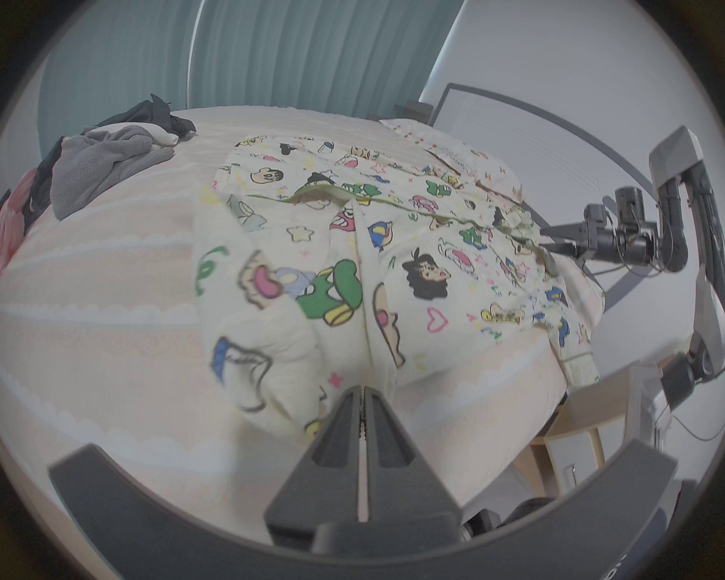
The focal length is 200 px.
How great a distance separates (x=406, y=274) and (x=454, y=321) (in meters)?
0.055

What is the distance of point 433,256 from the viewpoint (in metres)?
0.192

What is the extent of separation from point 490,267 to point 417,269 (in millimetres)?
122

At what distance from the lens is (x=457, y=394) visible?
4.29 inches

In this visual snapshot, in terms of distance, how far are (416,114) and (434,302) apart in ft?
5.347

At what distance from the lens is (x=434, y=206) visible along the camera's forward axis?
26.1 centimetres

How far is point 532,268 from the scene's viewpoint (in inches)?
9.88

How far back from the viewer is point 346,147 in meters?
0.315

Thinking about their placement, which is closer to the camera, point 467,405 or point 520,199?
point 467,405

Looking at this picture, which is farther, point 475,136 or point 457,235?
point 475,136

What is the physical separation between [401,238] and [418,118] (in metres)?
1.552

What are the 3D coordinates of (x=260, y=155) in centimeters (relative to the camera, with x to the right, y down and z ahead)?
(-15.7, -21.0, 24.5)

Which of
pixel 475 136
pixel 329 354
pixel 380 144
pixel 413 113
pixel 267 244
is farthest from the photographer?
pixel 413 113

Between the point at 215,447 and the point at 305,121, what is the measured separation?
2.680ft

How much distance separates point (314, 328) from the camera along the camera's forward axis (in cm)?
10.1

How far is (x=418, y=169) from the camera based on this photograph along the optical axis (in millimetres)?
363

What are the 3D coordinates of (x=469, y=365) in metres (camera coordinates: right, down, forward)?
(0.077, 0.054, 0.124)

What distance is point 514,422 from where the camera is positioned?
103mm

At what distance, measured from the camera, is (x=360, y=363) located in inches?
3.89

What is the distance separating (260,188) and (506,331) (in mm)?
281

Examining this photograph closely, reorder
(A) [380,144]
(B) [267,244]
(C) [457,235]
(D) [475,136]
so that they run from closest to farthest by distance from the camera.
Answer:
(B) [267,244] < (C) [457,235] < (A) [380,144] < (D) [475,136]

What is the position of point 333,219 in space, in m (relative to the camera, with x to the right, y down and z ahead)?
(-0.027, -0.067, 0.180)
